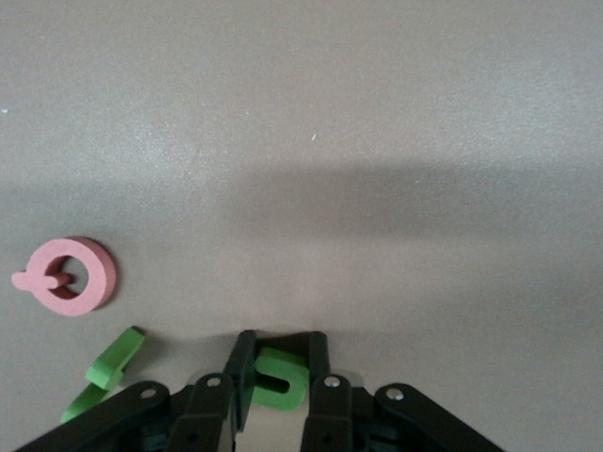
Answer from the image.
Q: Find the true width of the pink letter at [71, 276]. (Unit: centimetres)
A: 3.4 cm
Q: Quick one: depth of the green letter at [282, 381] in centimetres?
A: Roughly 15.5 cm from the viewpoint.
